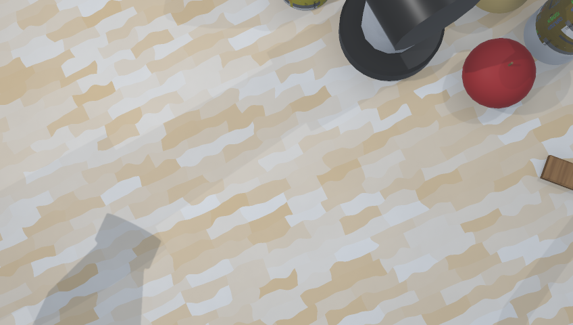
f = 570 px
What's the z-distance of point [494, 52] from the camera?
Relative to the camera, point [494, 52] sits at a depth of 645 millimetres.
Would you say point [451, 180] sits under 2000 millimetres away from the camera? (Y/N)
Y.
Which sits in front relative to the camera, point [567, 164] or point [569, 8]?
Between point [567, 164] and point [569, 8], the one more in the foreground is point [569, 8].
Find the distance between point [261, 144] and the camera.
Seen from the camera, point [261, 144] lies at a depth of 723 millimetres.
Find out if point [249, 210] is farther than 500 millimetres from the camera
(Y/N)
Y.
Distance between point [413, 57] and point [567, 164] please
Between point [413, 57] and point [567, 164], the distance is 228 millimetres.
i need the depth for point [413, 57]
The camera sees point [413, 57] at a depth of 687 millimetres.
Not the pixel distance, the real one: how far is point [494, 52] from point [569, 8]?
The estimated distance from point [569, 8] to point [494, 52] is 87 millimetres.
